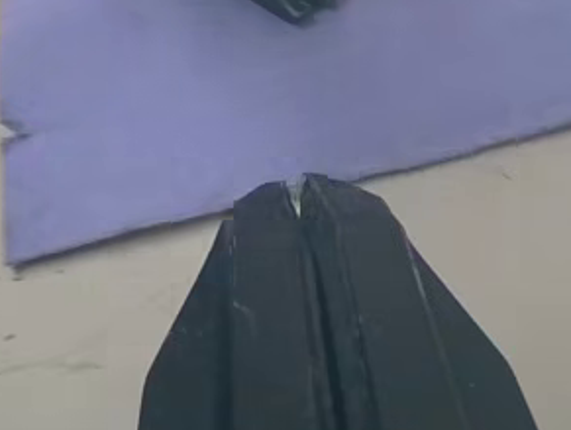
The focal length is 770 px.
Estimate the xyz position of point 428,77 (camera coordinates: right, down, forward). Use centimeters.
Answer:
(2.4, -2.3, 13.1)

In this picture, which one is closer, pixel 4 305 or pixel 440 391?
pixel 440 391

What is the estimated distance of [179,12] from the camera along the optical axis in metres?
0.148

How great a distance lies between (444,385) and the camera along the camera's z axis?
6.5cm

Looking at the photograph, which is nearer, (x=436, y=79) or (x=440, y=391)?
(x=440, y=391)

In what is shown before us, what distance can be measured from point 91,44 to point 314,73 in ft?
0.153

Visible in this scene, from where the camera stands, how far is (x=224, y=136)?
131mm

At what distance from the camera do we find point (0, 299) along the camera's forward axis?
0.126 meters

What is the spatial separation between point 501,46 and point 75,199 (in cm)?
7.7

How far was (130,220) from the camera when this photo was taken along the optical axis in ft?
0.413

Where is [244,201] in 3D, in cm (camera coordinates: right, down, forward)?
(-0.5, -0.2, 9.0)

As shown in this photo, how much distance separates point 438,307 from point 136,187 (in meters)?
0.070

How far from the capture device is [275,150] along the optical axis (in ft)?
0.420

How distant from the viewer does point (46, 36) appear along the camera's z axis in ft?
0.497

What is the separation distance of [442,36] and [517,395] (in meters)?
0.082

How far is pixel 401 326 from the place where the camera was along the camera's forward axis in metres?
0.068

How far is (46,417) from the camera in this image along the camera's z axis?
11.6 cm

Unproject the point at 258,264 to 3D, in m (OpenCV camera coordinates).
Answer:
(-0.003, 0.005, 0.075)

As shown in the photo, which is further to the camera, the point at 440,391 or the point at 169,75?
the point at 169,75
